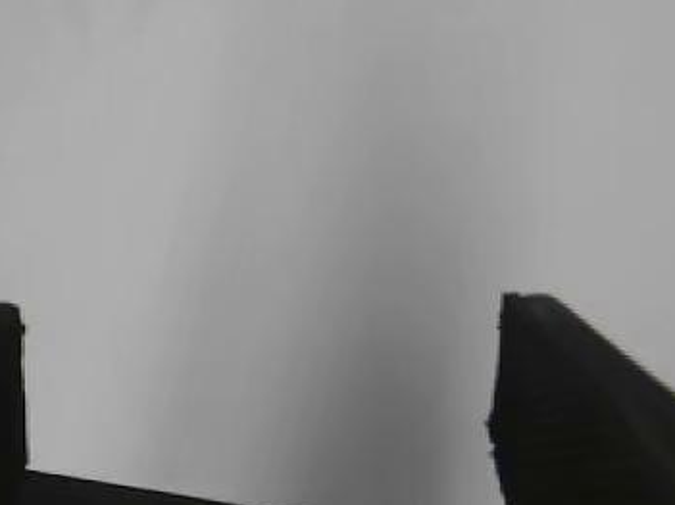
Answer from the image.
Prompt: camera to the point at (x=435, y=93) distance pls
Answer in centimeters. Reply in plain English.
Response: The point at (x=435, y=93) lies at roughly 39.2 cm from the camera.

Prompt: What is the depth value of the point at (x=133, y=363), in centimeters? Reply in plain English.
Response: Seen from the camera, the point at (x=133, y=363) lies at a depth of 35.1 cm.

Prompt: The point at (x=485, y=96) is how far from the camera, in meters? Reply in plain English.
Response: The distance from the camera to the point at (x=485, y=96) is 0.394 m.

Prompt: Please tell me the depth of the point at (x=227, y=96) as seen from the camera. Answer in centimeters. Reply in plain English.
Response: The camera is separated from the point at (x=227, y=96) by 38.2 cm.

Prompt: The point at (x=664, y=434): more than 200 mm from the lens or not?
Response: no

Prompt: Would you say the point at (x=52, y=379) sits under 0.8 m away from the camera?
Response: yes

